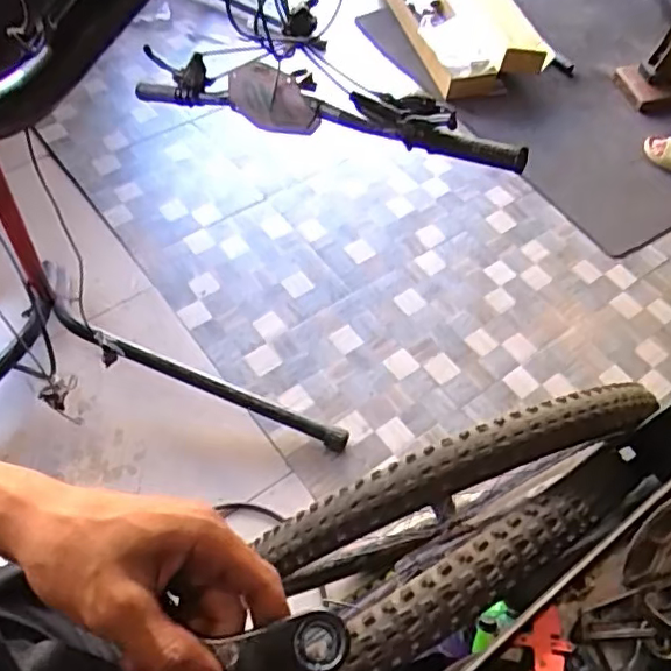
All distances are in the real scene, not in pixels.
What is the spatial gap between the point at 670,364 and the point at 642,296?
0.185 m

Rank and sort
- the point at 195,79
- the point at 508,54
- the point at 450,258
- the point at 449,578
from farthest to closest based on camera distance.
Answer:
the point at 508,54 → the point at 450,258 → the point at 195,79 → the point at 449,578

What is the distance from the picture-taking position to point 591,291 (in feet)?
5.665

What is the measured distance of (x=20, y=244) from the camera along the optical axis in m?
1.323

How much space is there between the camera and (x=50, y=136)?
1.895 m

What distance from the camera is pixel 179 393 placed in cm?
148.3

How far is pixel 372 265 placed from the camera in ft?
5.733

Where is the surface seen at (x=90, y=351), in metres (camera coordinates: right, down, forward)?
(-0.548, 0.035, 1.503)

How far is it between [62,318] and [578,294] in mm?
1248

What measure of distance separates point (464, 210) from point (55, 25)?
132.8 cm

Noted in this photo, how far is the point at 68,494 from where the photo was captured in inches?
12.97

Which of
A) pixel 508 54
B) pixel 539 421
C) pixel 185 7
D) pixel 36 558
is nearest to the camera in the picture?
pixel 36 558

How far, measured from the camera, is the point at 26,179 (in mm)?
1332

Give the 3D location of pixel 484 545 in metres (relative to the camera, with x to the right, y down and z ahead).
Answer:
(0.153, 0.217, 0.693)

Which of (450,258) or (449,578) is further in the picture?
(450,258)

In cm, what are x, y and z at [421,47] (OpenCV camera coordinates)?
(26.5, -89.4, 208.6)

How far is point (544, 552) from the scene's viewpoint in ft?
2.292

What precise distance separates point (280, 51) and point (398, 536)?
85.1cm

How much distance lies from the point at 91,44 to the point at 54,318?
84.0 centimetres

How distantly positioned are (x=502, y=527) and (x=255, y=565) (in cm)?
43.8

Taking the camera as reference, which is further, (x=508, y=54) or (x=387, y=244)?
(x=508, y=54)

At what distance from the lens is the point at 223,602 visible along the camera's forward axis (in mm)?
344

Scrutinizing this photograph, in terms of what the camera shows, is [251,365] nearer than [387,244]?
Yes
